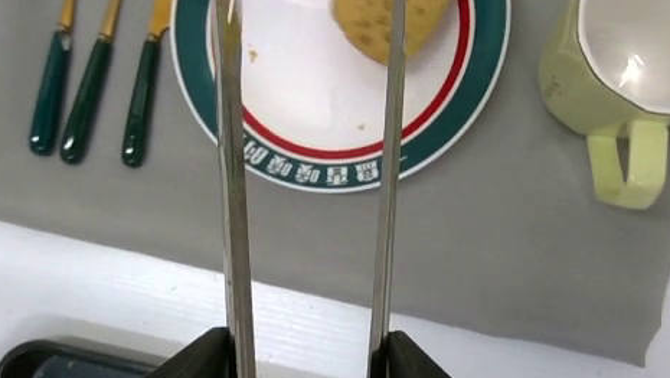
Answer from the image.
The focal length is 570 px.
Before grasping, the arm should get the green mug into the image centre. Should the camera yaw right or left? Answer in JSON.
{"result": "right"}
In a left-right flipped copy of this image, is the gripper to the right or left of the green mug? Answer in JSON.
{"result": "right"}
